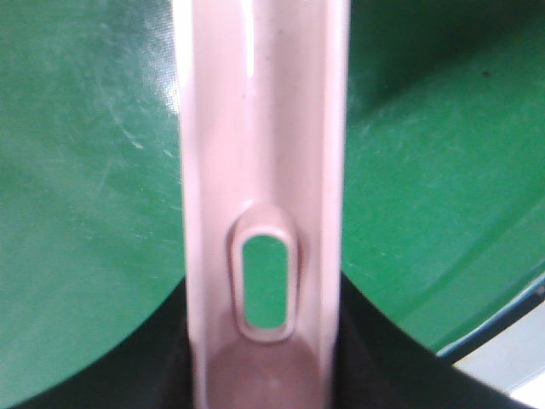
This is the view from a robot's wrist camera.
shallower of point 251,273 and point 123,334: Point 251,273.
more remote of point 35,315 and point 254,343: Point 35,315.
less depth (point 436,187 vs point 117,273): Point 436,187.
point 387,194 distance to camera: 20 cm.
measured distance point 35,315 to point 251,273: 17 cm.
spatial distance point 254,343 to point 436,187: 14 cm.
